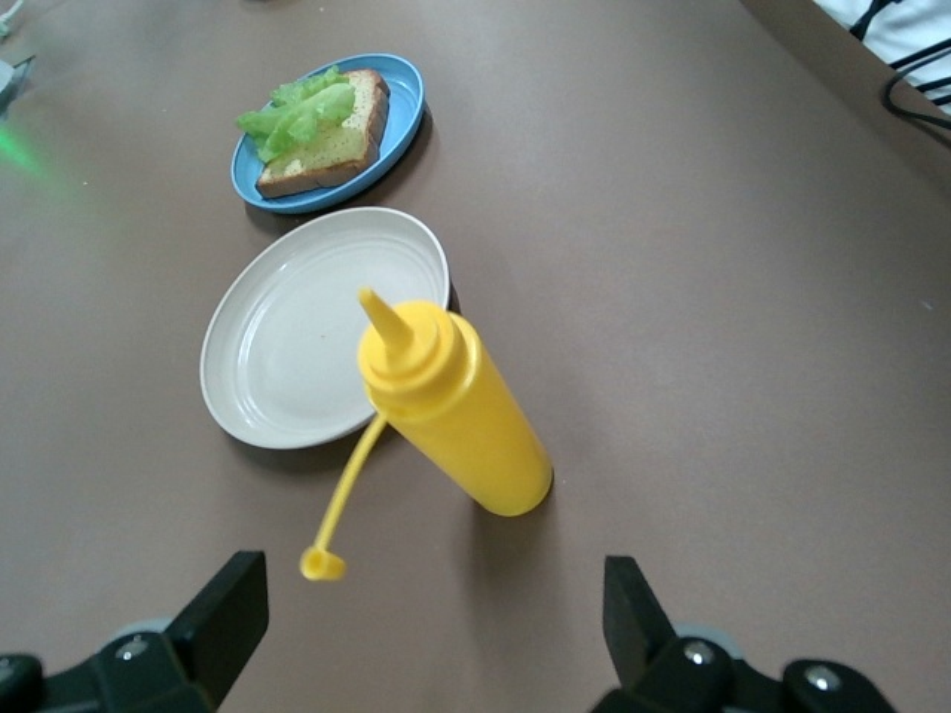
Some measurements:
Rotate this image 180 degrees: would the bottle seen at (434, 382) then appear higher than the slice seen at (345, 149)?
yes
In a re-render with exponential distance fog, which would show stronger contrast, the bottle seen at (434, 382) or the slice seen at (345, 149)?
the bottle
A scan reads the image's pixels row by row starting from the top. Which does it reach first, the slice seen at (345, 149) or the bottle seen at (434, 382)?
the slice
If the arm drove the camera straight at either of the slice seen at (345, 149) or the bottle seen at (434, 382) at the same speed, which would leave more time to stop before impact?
the slice
